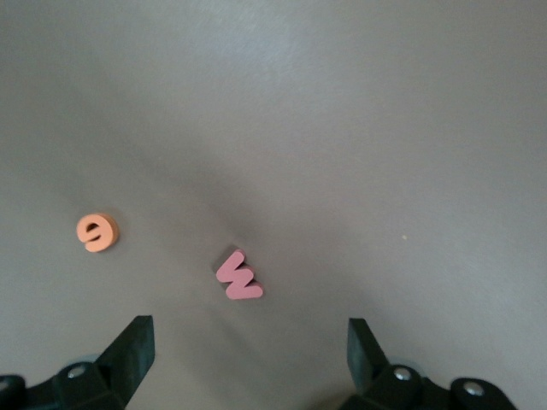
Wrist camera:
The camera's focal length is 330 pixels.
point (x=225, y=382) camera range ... 25.1 cm
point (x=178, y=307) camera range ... 24.3 cm
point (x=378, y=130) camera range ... 21.8 cm
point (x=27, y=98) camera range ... 22.2 cm
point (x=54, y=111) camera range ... 22.3 cm
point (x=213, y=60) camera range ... 21.4 cm
